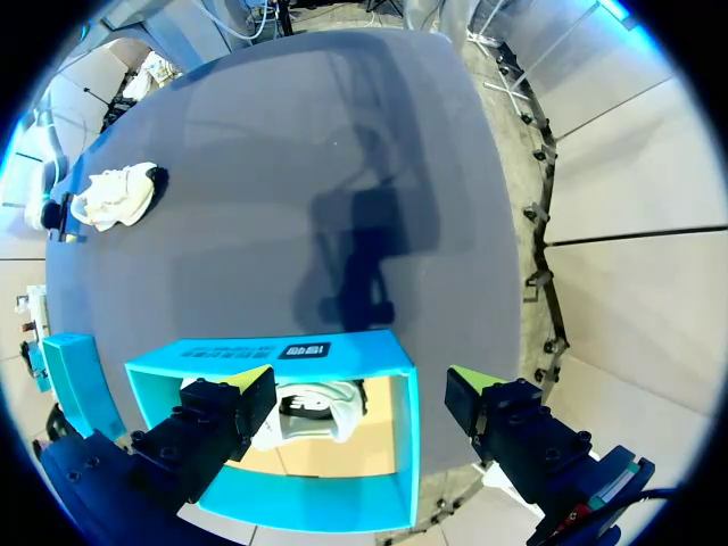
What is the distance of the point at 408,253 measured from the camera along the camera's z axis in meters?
0.338

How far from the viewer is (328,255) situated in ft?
1.096

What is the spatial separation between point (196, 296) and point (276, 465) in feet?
1.134

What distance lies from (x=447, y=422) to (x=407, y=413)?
201 mm

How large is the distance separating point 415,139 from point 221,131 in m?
0.345

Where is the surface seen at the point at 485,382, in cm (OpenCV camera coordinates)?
(4.9, 4.1, 8.0)

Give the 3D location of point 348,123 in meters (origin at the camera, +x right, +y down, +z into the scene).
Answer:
(-0.022, -0.250, 0.330)

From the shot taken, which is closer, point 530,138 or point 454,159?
point 454,159

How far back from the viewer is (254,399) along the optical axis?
0.080 metres

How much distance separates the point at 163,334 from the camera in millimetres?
325

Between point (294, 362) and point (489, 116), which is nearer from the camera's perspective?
point (294, 362)

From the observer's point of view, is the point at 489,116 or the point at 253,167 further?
the point at 489,116

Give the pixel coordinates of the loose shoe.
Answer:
[114,197]

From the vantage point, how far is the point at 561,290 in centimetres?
100.0

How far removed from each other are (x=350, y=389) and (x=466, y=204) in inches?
12.37

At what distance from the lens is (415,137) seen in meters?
0.335

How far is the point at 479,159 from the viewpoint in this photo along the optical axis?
34.0cm

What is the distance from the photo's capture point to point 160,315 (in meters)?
0.324
